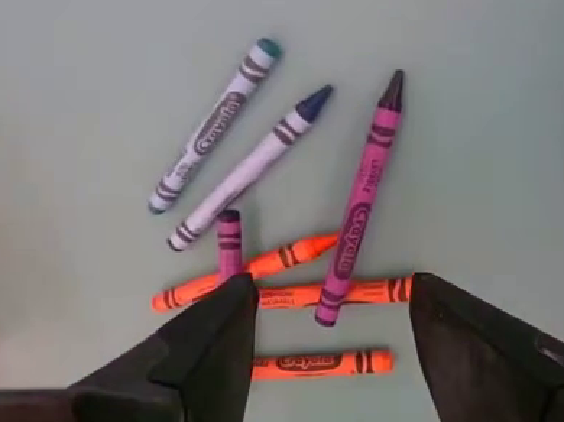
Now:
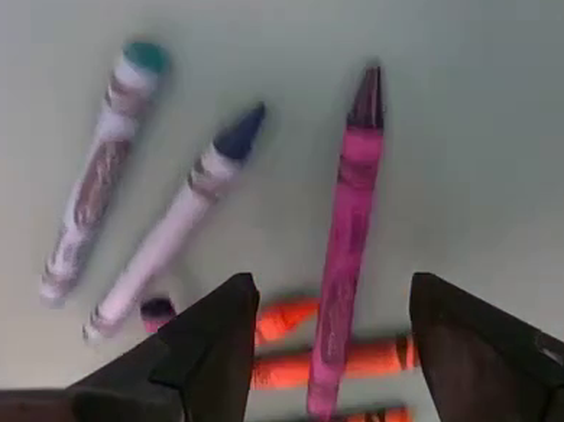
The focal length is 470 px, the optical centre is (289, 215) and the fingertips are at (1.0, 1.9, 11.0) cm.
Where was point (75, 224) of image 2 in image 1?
[193, 149]
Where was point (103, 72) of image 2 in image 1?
[242, 52]
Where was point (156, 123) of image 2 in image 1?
[265, 88]
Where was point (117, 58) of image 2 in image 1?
[253, 45]
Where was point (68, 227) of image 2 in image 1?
[187, 151]
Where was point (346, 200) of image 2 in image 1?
[370, 154]
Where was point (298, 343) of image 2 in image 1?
[316, 275]
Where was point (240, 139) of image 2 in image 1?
[313, 106]
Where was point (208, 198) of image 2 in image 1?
[285, 142]
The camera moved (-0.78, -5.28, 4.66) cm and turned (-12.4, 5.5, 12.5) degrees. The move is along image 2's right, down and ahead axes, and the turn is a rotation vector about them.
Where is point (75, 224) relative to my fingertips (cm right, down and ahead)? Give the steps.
Match in image 1: (193, 149)
Lens distortion: small
Corrected for the turn = (193, 149) rotated by (12.4, -5.5, -12.5) degrees = (114, 68)
Disparity in y = 68 − 224 = -156 px
Pixels from centre = 68 − 215 = -147 px
Depth = (focal length × move down − pixels from centre × move ahead) ÷ disparity = (470 × (-5.28) − (-147) × 4.66) ÷ (-156) = (-2481.6 − (-685.02)) ÷ (-156) = -1796.58 ÷ (-156) = 11.5 cm
Right of the camera = (x − centre x) × depth ÷ focal length = (75 − 289) × 11.5 ÷ 470 = -5.2 cm
Down from the camera = (y − centre y) × depth ÷ focal length = (224 − 215) × 11.5 ÷ 470 = 0.2 cm
From the fingertips = (right, down, depth) − fingertips = (-5.2, 0.2, 11.5) − (1.0, 1.9, 11.0) = (-6.2, -1.7, 0.5) cm
If I closed now, would that point be between the fingertips? no
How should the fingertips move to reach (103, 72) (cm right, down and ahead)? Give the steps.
Match in image 1: (242, 52)
Lens distortion: small
Corrected for the turn = (242, 52) rotated by (12.4, -5.5, -12.5) degrees = (138, -55)
Disparity in y = -55 − 72 = -127 px
Pixels from centre = -55 − 215 = -270 px
Depth = (focal length × move down − pixels from centre × move ahead) ÷ disparity = (470 × (-5.28) − (-270) × 4.66) ÷ (-127) = (-2481.6 − (-1258.2)) ÷ (-127) = -1223.4 ÷ (-127) = 9.6 cm
Right of the camera = (x − centre x) × depth ÷ focal length = (103 − 289) × 9.6 ÷ 470 = -3.8 cm
Down from the camera = (y − centre y) × depth ÷ focal length = (72 − 215) × 9.6 ÷ 470 = -2.9 cm
From the fingertips = (right, down, depth) − fingertips = (-3.8, -2.9, 9.6) − (1.0, 1.9, 11.0) = (-4.8, -4.8, -1.4) cm
If I closed now, would that point be between the fingertips? no
